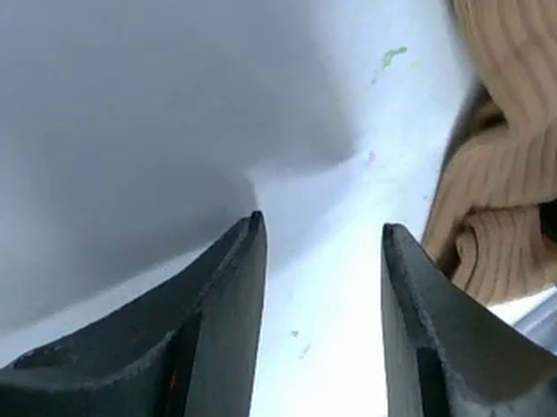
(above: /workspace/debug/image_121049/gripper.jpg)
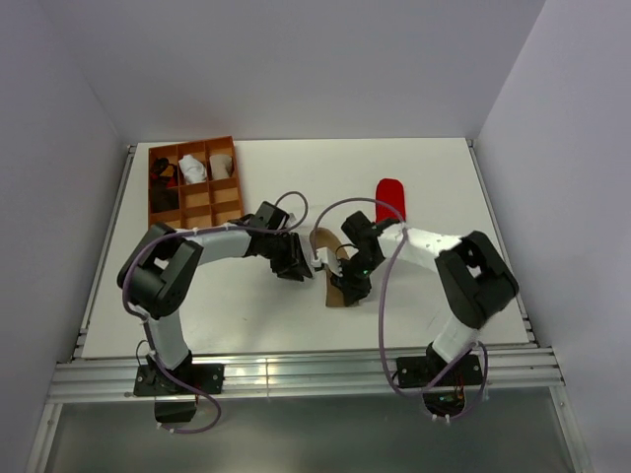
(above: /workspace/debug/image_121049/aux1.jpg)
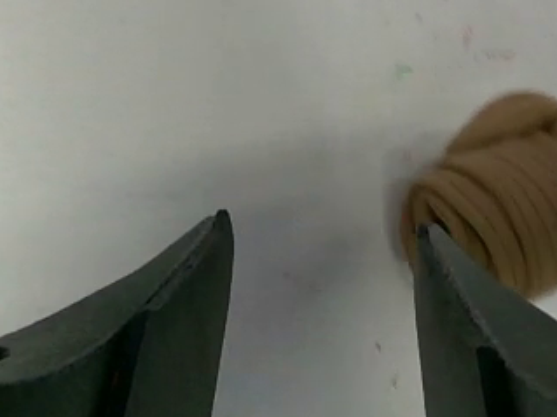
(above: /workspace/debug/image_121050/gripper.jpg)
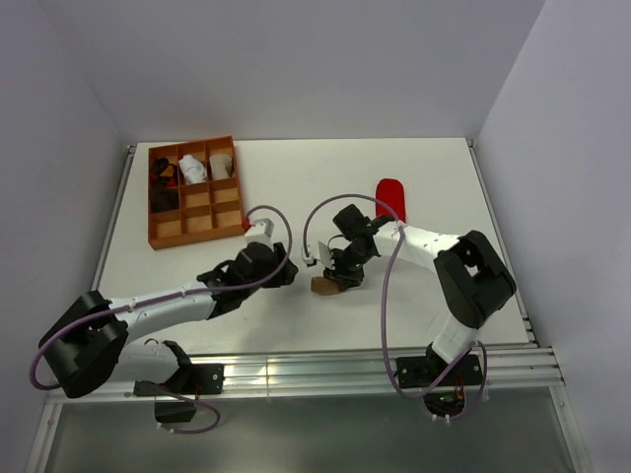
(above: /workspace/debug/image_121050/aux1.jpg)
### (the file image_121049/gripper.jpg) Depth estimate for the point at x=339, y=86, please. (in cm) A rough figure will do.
14 cm

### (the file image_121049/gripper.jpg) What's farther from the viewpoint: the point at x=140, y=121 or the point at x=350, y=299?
the point at x=350, y=299

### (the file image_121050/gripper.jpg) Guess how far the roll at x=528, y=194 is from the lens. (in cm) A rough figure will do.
20 cm

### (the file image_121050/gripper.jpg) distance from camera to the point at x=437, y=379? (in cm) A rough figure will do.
11 cm

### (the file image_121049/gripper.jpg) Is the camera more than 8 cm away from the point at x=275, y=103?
yes

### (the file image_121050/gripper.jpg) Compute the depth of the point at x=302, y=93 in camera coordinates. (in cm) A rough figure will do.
22 cm

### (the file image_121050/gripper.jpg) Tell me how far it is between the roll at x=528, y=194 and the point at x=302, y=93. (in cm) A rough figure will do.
8 cm

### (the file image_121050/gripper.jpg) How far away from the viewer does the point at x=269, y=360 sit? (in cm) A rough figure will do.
22 cm

